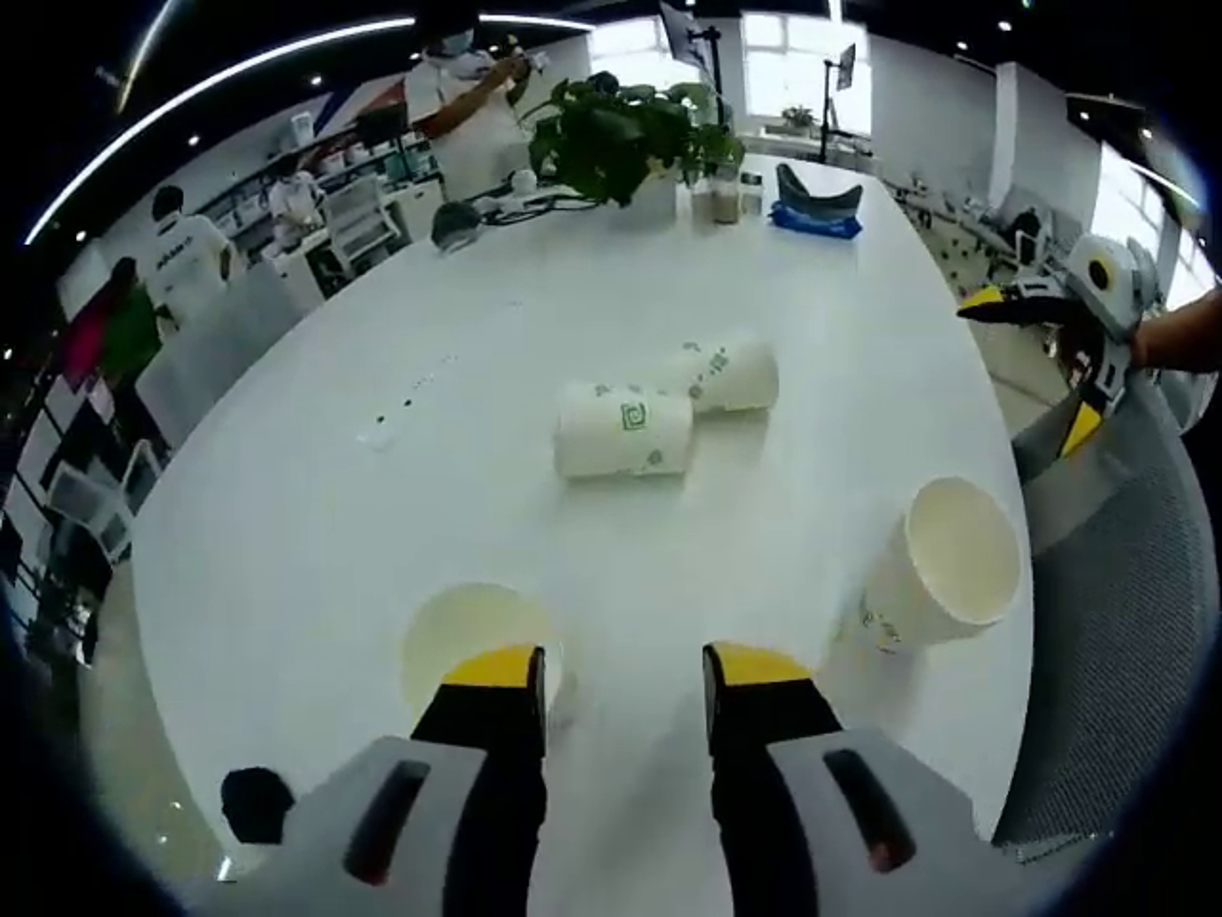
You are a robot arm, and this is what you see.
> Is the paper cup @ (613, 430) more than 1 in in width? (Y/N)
Y
